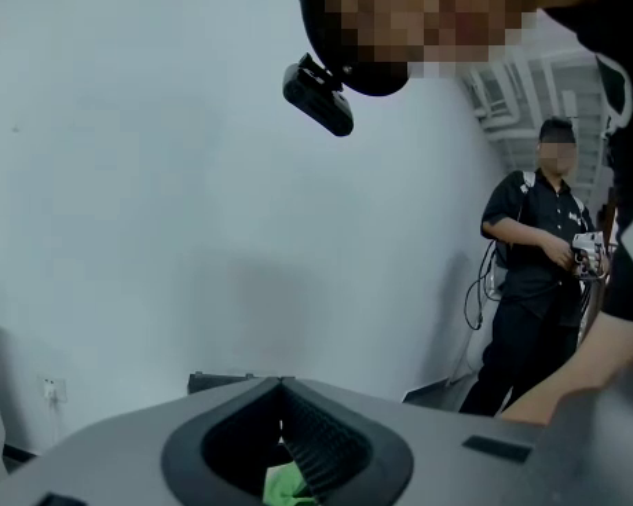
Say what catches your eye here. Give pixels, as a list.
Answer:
- person (537, 272)

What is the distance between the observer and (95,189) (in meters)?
0.28

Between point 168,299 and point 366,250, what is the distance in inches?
24.01

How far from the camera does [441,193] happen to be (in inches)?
39.95

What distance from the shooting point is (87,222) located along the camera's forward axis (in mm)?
271

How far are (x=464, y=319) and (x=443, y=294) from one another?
2.053ft

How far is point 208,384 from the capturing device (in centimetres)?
44.0

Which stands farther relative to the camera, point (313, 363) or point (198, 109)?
point (313, 363)

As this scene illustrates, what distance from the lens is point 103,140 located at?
27.5 centimetres

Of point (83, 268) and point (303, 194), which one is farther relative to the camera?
point (303, 194)

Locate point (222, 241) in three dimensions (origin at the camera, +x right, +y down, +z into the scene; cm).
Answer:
(-21.4, -3.1, 44.4)

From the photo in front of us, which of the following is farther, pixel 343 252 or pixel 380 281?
pixel 380 281

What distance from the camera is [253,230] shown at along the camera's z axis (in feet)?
1.59

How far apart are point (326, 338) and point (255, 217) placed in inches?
17.54

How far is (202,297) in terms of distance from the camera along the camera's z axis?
0.43m

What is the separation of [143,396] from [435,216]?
1.33 meters

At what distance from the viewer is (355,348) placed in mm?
744

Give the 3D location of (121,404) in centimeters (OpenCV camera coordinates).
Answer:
(-49.0, 39.1, 30.2)
